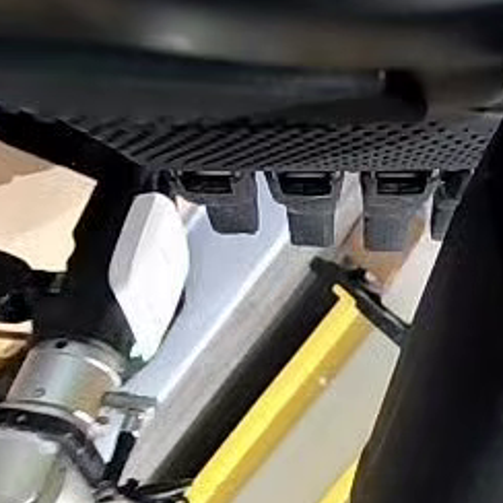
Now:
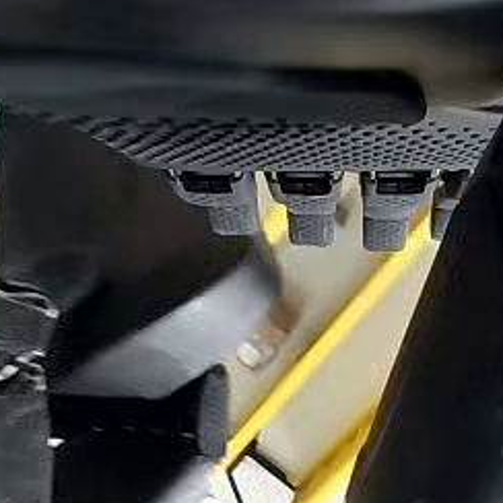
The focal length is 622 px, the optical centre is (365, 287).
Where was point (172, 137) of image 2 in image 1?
on the gripper
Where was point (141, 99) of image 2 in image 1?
on the gripper
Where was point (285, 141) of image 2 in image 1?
on the gripper
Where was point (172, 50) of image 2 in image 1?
on the gripper
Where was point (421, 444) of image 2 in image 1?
on the gripper
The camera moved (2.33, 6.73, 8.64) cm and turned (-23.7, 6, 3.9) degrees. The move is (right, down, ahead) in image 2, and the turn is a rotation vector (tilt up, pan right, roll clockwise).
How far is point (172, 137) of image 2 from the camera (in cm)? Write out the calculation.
Same point in image 1: it moves with the camera, so can't triangulate
Depth by eye ≈ 8.7 cm
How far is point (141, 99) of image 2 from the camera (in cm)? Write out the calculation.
Same point in image 1: it moves with the camera, so can't triangulate
Depth by eye ≈ 6.1 cm
